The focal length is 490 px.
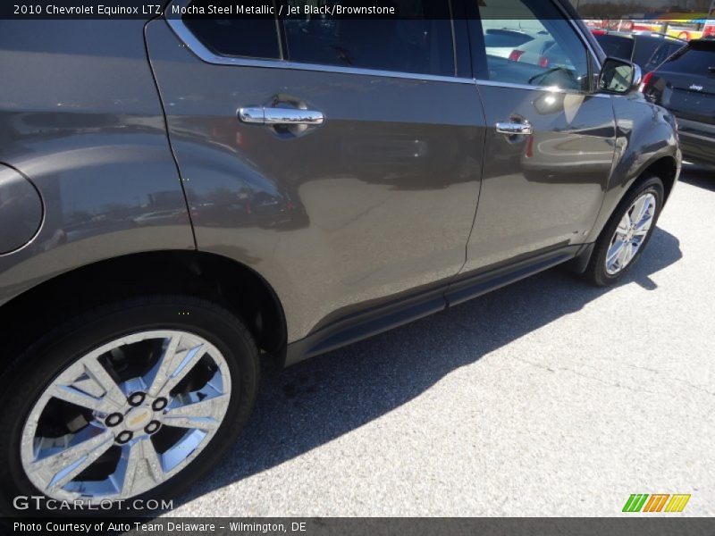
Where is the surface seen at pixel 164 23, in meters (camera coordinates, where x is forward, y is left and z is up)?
(1.25, 0.50, 0.63)

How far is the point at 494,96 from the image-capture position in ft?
6.62

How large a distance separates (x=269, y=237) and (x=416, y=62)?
0.90m

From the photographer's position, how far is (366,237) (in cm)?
178

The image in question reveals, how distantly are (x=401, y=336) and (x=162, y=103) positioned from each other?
5.93 feet

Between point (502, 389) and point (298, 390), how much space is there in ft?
3.21

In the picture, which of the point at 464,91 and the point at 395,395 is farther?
the point at 395,395

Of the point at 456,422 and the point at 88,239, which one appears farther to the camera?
the point at 456,422

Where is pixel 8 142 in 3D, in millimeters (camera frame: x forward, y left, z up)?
(1070, 765, 275)

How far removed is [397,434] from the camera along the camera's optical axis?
6.77 ft

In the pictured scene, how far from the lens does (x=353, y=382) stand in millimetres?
2334

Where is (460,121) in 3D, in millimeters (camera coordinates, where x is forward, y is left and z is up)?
(1885, -398, 567)

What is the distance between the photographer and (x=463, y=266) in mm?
2287

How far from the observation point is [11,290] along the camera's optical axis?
1146mm

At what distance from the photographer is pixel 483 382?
2.39m

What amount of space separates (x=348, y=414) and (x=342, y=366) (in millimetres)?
327

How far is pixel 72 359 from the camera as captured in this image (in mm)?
1288

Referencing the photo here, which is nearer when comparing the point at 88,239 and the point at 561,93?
the point at 88,239

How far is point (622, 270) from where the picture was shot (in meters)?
3.46

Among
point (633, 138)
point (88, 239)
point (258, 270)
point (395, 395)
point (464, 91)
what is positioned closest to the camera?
point (88, 239)

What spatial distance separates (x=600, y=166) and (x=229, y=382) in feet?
7.36

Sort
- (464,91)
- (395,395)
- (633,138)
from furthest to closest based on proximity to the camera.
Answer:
(633,138), (395,395), (464,91)

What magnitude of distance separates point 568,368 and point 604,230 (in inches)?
43.1
